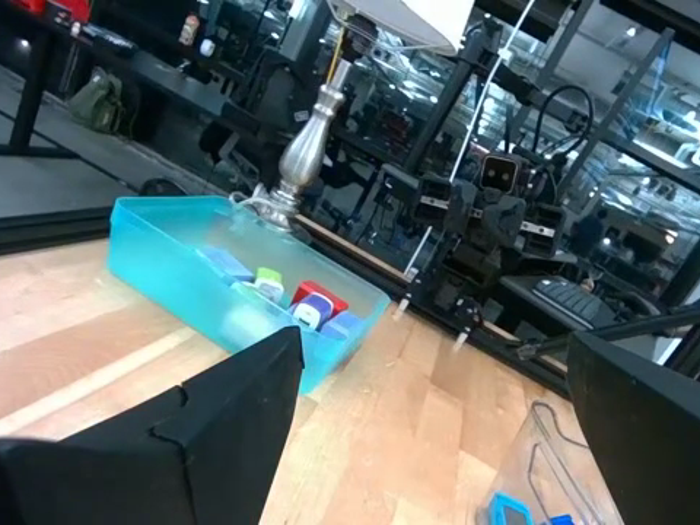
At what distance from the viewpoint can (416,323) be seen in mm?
721

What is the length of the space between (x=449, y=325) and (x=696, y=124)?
3490mm

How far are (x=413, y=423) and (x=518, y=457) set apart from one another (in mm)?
121

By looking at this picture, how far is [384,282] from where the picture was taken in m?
0.781

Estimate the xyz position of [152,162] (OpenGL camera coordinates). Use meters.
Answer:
(-1.453, 0.739, -3.621)

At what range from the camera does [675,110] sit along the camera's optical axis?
3.148 metres

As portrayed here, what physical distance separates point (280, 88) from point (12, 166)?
1511 mm

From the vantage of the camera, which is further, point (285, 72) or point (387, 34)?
point (285, 72)

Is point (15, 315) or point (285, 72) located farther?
point (285, 72)

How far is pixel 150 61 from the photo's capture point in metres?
2.418

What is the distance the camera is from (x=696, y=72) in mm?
3056

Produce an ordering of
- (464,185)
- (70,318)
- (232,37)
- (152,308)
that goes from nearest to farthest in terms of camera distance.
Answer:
(70,318)
(152,308)
(464,185)
(232,37)

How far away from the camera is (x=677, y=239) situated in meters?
3.282

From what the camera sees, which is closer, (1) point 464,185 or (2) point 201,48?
(1) point 464,185

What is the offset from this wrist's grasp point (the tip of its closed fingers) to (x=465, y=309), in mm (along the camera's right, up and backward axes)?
(167, -56, -634)

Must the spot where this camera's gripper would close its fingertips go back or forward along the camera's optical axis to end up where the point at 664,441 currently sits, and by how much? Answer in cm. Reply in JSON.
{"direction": "back", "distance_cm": 3.9}

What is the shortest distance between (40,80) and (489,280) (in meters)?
2.774

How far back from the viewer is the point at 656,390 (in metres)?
0.071

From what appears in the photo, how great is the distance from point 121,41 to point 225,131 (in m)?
0.751

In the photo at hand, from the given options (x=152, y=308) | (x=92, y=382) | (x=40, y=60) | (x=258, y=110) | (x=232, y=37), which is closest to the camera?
(x=92, y=382)

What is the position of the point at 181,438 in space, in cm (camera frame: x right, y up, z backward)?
(-2.1, -2.2, -6.1)

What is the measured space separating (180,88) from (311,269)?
188.9 centimetres

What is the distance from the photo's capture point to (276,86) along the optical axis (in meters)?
3.030

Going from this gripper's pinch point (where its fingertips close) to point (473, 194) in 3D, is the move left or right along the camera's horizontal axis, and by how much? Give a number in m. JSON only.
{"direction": "right", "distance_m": 0.142}

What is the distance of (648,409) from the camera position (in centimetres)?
7.3

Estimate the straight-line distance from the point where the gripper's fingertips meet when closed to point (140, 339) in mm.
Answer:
345

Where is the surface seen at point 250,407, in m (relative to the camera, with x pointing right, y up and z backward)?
(-0.016, -0.024, -0.079)
